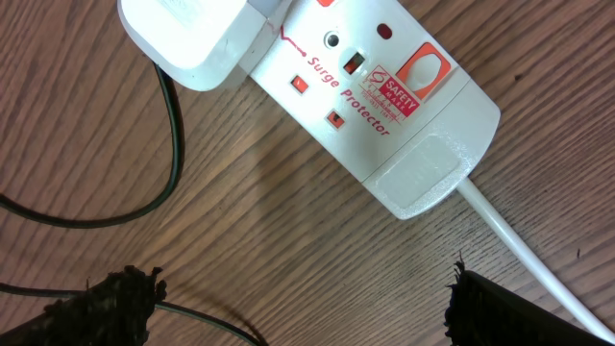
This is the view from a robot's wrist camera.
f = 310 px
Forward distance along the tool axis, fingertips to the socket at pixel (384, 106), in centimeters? 6.1 cm or so.
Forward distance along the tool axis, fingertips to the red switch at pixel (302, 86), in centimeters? 6.8 cm or so.
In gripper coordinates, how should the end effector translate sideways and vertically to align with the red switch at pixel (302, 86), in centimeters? The gripper should go 0.2 cm left and 4.9 cm up.
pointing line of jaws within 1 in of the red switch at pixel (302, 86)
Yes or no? no
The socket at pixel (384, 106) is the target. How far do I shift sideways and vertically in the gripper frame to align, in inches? To center the socket at pixel (384, 106) on the tool axis, the gripper moves 1.3 in right and 1.6 in up.
